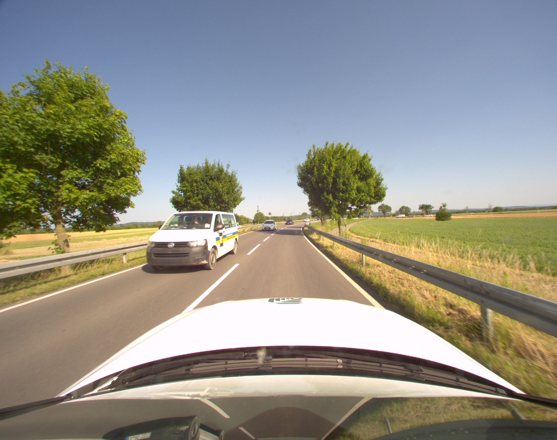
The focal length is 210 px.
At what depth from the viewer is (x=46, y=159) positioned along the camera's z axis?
6632mm

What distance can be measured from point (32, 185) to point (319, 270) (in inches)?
388

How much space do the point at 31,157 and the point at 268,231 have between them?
20.9 metres

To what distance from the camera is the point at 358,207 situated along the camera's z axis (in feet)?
71.3

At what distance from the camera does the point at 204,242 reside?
22.8 ft

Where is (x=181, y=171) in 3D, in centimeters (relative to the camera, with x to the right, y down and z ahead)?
(-1036, -479, 2133)

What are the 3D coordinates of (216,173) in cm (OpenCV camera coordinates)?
(-683, -463, 2177)

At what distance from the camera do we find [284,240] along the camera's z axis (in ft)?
51.5

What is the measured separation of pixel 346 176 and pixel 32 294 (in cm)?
1733

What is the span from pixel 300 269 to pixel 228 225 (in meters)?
3.32

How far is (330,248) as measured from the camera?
33.7ft

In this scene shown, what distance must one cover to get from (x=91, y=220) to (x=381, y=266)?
37.7ft

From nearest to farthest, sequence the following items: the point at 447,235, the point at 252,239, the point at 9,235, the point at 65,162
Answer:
the point at 9,235 < the point at 65,162 < the point at 252,239 < the point at 447,235

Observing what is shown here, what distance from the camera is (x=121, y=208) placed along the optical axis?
9.66m

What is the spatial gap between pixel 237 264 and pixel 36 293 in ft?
15.2

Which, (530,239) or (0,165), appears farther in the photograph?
(530,239)

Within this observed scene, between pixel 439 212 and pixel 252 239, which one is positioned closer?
pixel 252 239

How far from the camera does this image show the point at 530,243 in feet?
49.7

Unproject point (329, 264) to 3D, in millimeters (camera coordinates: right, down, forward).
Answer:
(1603, 1519, 7085)

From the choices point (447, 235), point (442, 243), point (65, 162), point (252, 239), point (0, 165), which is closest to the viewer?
point (0, 165)

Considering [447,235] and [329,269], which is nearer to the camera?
[329,269]

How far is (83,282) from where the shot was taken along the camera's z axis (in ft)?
17.8

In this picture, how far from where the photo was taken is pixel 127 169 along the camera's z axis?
9746 mm
